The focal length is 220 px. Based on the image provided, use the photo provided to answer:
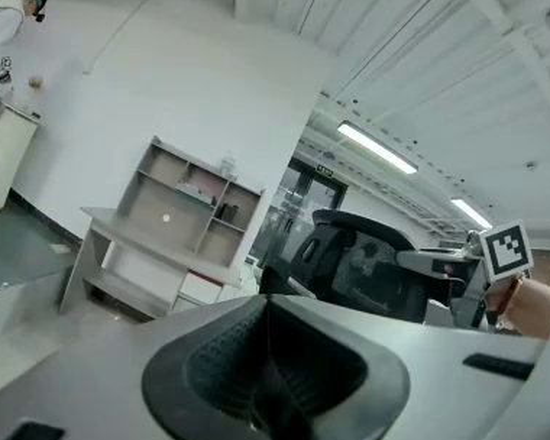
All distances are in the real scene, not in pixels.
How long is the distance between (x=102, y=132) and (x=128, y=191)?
0.585 meters

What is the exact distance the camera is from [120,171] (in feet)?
4.528

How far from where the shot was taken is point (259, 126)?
1592 millimetres

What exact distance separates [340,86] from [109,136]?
94.20 inches

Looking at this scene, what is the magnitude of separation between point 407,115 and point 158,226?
2.781m

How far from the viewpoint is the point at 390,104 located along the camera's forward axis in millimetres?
2113

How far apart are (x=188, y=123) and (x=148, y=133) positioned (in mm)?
322

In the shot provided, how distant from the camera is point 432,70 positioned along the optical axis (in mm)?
1431

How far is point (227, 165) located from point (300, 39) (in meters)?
1.445

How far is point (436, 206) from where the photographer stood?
3797 mm

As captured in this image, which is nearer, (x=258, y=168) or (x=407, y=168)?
(x=258, y=168)

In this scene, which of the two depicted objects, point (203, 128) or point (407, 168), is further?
point (407, 168)

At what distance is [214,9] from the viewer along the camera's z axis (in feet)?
4.742

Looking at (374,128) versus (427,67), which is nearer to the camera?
(427,67)

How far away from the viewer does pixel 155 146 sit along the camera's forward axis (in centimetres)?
137.0

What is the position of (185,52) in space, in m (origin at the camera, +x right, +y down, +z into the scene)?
(-0.747, -1.391, 1.425)

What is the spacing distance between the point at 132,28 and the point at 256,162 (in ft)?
5.743

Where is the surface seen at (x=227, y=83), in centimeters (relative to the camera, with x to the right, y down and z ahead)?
(-37.6, -109.6, 151.8)

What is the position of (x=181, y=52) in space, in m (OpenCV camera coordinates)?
(-0.784, -1.390, 1.417)

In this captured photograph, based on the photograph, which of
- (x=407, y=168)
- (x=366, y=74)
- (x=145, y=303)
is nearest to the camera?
(x=145, y=303)

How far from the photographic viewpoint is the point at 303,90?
166.2 cm

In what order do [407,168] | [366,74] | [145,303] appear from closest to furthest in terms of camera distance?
[145,303] < [366,74] < [407,168]

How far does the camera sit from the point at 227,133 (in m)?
1.541
